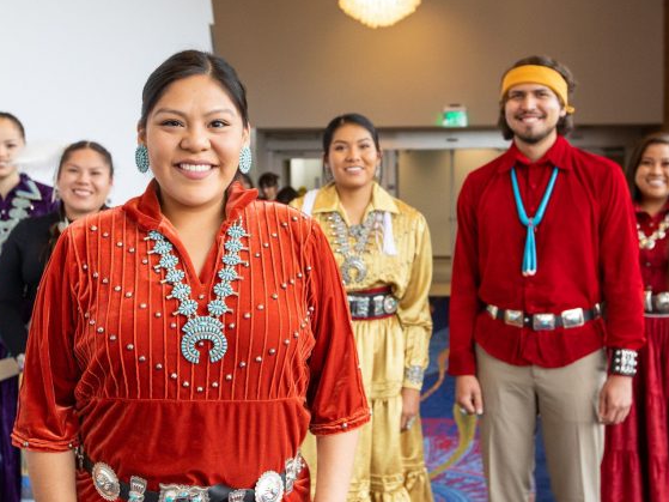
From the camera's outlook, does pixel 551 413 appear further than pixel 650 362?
No

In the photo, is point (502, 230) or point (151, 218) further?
point (502, 230)

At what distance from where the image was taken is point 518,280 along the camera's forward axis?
7.72ft

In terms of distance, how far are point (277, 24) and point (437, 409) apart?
7555 mm

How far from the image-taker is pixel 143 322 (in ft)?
3.95

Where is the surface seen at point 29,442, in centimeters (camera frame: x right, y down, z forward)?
(-49, 31, 125)

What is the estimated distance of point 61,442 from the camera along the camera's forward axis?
1.26 meters

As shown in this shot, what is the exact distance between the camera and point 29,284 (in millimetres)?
2702

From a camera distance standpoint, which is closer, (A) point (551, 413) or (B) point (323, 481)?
(B) point (323, 481)

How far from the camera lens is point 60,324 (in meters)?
1.26

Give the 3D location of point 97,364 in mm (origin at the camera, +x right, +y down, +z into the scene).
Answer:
(-374, 179, 1225)

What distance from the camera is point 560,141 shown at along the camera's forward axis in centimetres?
241

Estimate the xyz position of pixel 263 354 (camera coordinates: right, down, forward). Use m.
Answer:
(-0.11, 0.16, 1.23)

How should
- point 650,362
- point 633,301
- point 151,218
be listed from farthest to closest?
1. point 650,362
2. point 633,301
3. point 151,218

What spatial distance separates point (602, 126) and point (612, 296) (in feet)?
31.5

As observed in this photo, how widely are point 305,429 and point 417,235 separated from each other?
4.92 feet

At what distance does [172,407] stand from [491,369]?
4.77ft

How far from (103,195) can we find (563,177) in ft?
5.30

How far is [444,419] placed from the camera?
507 centimetres

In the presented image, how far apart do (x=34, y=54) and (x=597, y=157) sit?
324 cm

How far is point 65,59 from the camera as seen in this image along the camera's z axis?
445 cm

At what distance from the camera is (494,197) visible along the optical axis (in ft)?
8.05

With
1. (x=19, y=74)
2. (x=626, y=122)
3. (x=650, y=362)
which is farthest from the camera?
(x=626, y=122)
